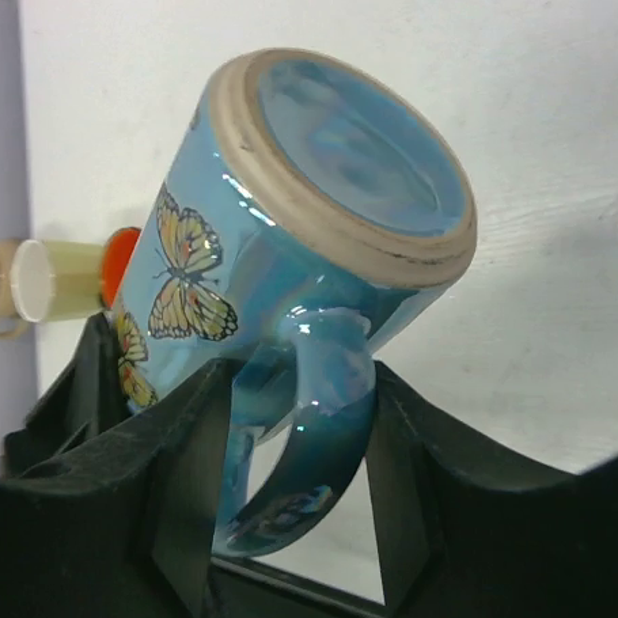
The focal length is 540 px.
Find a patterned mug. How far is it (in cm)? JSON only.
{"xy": [313, 220], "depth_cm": 11.6}
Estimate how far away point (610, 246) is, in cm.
32.2
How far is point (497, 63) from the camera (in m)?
0.360
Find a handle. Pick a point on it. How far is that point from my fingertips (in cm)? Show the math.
Where the fingertips would meet: pixel (294, 367), depth ≈ 14.9 cm
Handle: pixel (333, 413), depth ≈ 11.3 cm
Ahead = object depth - fingertip depth = 11.3 - 14.9 = -3.6 cm
Right of the fingertips ≈ 0.9 cm
Down from the fingertips ≈ 0.5 cm
Straight-line distance = √(ahead² + right² + down²) = √((-3.6)² + 0.9² + 0.5²) = 3.7 cm
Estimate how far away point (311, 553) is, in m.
0.465
